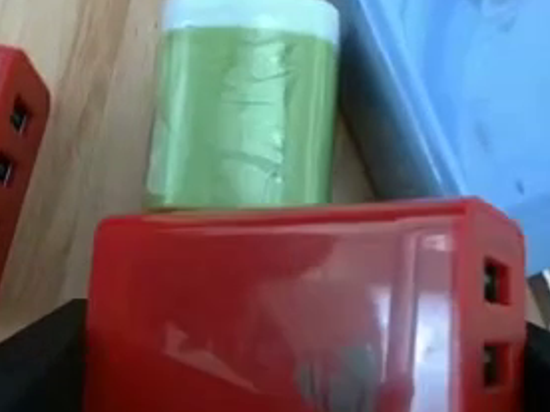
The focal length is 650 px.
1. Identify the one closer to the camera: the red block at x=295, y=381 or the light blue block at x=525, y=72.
The red block
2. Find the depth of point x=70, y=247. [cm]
11.4 centimetres
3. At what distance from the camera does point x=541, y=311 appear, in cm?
12.1 centimetres
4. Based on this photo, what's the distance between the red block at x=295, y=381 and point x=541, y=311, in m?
0.066 metres
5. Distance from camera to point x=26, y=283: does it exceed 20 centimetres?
No
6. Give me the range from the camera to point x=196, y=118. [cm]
8.9 centimetres
